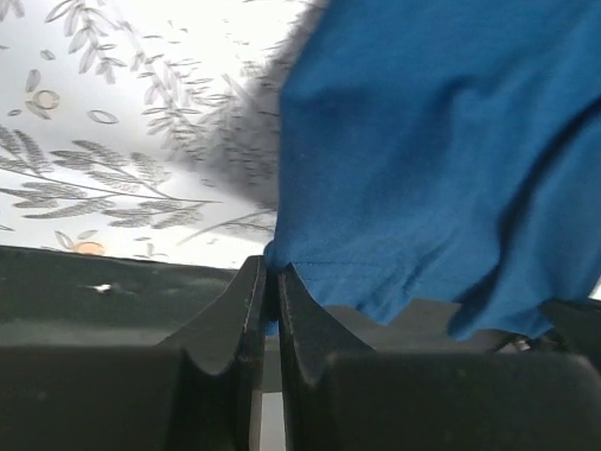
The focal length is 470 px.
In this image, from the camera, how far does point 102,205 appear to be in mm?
164

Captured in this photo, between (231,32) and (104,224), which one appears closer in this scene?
(231,32)

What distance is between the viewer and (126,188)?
0.16 meters

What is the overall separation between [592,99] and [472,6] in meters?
0.09

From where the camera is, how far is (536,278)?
0.915ft

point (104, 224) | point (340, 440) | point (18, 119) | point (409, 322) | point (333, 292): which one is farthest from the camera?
point (409, 322)

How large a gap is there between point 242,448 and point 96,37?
0.11m

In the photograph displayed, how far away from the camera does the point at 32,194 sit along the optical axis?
150 millimetres

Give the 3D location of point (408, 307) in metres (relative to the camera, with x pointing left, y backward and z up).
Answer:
(-0.070, -0.307, -0.053)

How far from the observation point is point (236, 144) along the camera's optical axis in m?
0.17

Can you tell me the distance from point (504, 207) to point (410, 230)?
0.06 meters

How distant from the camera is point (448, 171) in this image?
211 millimetres

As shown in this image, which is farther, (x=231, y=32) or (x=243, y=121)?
(x=243, y=121)

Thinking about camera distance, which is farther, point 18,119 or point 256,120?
point 256,120

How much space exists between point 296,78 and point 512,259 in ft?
0.56

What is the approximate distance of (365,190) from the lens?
20.0 cm

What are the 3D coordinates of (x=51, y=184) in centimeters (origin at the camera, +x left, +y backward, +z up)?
(8.4, -15.0, 1.4)

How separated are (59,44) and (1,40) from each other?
0.046 feet

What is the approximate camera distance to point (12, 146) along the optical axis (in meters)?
0.14

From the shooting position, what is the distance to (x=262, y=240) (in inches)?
8.34

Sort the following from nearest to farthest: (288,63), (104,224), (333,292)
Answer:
(288,63), (104,224), (333,292)

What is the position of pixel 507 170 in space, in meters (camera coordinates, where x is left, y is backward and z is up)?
(-0.099, -0.226, 0.026)

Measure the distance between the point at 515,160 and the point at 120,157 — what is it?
0.579ft
